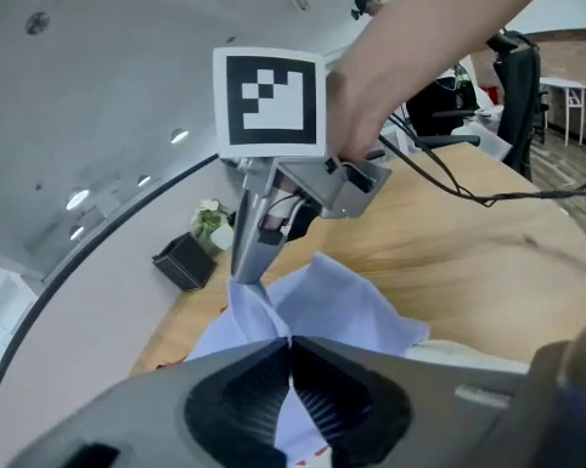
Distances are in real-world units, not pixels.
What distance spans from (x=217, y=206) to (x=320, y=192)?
41.1 cm

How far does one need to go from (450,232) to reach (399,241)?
0.245 feet

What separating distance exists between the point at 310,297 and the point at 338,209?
133 mm

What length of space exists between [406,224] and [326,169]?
0.219 m

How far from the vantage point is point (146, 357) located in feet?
0.923

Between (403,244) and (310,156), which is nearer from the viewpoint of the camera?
(310,156)

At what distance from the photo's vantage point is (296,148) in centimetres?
10.0

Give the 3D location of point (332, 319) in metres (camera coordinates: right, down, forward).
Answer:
(0.046, 0.098, 0.197)

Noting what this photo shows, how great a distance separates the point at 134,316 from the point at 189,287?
152 millimetres

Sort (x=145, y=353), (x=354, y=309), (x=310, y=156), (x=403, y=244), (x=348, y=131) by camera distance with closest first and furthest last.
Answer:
1. (x=310, y=156)
2. (x=348, y=131)
3. (x=354, y=309)
4. (x=403, y=244)
5. (x=145, y=353)

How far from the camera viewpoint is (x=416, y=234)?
244 mm

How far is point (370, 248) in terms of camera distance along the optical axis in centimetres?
26.7

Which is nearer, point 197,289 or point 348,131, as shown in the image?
point 348,131

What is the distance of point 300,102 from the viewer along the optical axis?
0.302 feet

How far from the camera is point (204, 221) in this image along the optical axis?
463 millimetres

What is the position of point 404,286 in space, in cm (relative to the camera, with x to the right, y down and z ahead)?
(13.1, 6.0, 19.2)

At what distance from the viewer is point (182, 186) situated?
0.525 meters

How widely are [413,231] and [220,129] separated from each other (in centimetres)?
27.8

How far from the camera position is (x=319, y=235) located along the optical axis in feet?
1.180

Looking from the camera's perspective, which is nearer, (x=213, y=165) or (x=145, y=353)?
(x=145, y=353)

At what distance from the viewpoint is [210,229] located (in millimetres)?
474

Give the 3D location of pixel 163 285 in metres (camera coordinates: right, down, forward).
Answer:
(-0.338, 0.129, 0.404)

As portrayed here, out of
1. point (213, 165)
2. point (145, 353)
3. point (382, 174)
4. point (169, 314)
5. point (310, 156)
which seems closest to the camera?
point (310, 156)
